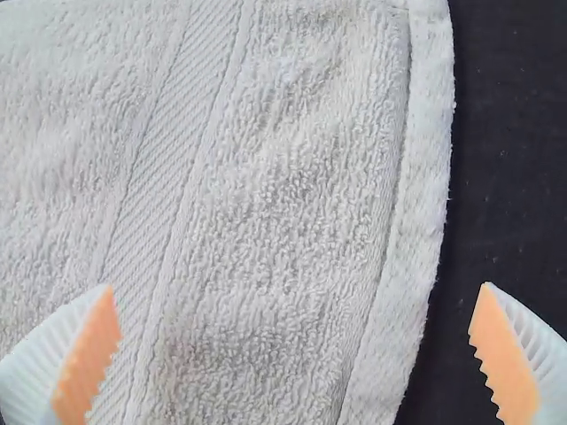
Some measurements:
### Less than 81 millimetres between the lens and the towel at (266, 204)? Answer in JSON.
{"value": false}

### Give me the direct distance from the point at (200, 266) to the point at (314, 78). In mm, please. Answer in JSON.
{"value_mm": 70}

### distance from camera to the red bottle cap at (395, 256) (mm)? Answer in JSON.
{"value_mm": null}

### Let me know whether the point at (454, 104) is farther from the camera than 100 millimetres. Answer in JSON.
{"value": true}

